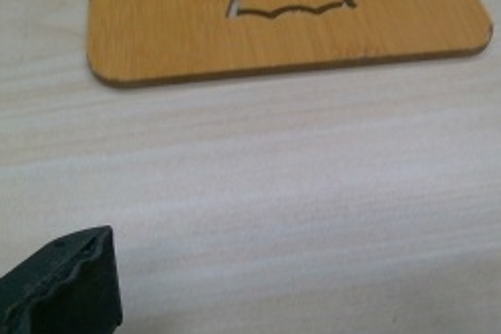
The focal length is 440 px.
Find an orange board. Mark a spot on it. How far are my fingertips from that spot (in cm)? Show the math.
Where the fingertips would meet: pixel (317, 252), depth ~ 11.4 cm
Orange board: pixel (178, 31), depth ~ 15.0 cm
Forward = object depth - fingertip depth = 15.0 - 11.4 = 3.6 cm
Right of the fingertips ~ -4.5 cm
Down from the fingertips ~ -7.4 cm
Total distance = sqrt(forward**2 + right**2 + down**2) = sqrt(3.6**2 + (-4.5)**2 + (-7.4)**2) = 9.4 cm
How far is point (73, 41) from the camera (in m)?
0.151
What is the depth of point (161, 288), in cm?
11.3
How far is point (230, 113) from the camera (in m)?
0.138
